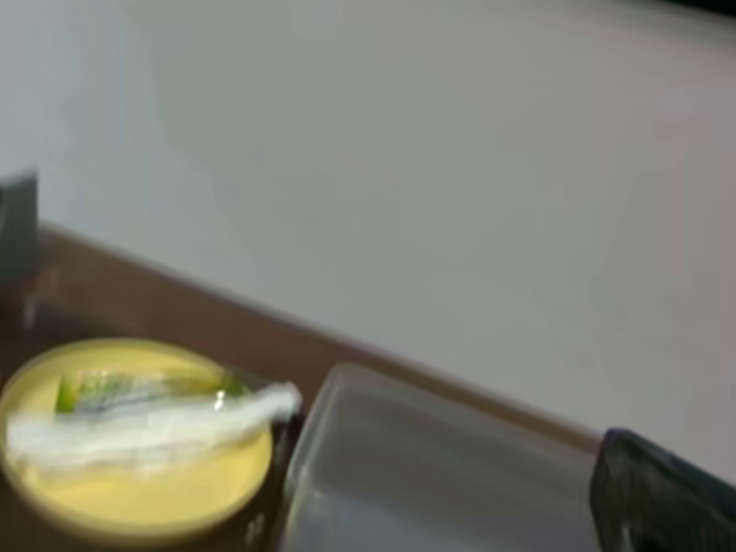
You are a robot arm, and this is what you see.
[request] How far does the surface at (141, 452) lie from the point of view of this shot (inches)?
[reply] The surface at (141, 452) sits about 16.4 inches away.
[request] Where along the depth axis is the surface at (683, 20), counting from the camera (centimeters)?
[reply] 53.2 centimeters or so.
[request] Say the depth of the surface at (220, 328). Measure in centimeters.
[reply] Roughly 60.4 centimeters.
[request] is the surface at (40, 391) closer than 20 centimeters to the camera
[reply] nope
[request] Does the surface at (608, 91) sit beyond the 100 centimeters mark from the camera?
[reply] nope
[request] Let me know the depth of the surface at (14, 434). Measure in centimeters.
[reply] Roughly 38.0 centimeters from the viewpoint.
